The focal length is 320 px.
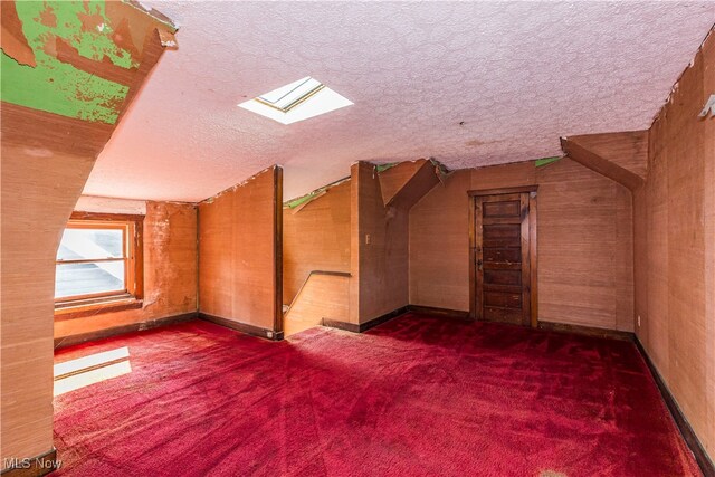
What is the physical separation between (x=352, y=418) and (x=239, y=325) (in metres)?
2.66

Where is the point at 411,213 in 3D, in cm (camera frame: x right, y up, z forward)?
(93, 42, 548)

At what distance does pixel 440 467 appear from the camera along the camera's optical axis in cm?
175

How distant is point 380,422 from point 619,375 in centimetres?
235

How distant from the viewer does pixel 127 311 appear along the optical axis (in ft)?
14.3

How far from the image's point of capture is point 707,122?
5.55 feet

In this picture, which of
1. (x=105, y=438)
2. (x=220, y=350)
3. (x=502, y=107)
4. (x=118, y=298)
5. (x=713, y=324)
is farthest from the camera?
(x=118, y=298)

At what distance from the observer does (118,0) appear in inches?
52.8

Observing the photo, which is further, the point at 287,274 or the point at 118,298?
the point at 287,274

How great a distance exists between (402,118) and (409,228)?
286 cm

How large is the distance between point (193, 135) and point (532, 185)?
4.28 m

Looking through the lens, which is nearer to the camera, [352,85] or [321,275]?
[352,85]

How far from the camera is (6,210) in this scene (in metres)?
1.57

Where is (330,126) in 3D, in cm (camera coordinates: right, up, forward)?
(-25, 103, 293)

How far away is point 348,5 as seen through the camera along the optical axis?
1431mm

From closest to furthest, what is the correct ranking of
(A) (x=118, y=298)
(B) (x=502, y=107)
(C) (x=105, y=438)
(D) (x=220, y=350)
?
(C) (x=105, y=438), (B) (x=502, y=107), (D) (x=220, y=350), (A) (x=118, y=298)

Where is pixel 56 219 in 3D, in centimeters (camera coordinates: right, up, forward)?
(-164, 10, 173)

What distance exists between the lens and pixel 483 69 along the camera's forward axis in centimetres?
202

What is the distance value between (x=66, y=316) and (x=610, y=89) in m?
5.89

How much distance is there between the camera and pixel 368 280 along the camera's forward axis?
4480 mm

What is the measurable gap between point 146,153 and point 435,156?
10.8 ft

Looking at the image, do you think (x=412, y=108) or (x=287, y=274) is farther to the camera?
(x=287, y=274)

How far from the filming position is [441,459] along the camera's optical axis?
5.97ft
